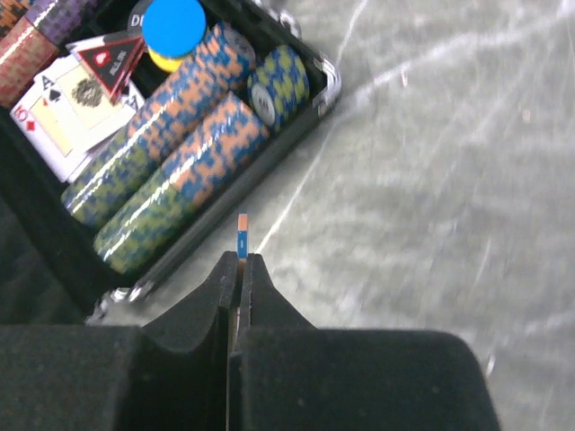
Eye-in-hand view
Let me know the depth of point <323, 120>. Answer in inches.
10.8 inches
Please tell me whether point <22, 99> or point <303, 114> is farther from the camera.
point <22, 99>
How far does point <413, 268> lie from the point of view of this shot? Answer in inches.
9.9 inches
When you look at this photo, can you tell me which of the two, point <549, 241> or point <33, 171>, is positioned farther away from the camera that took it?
point <33, 171>
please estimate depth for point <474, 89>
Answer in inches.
10.2 inches
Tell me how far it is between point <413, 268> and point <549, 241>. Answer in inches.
3.0 inches
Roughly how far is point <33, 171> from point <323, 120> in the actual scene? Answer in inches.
8.6 inches
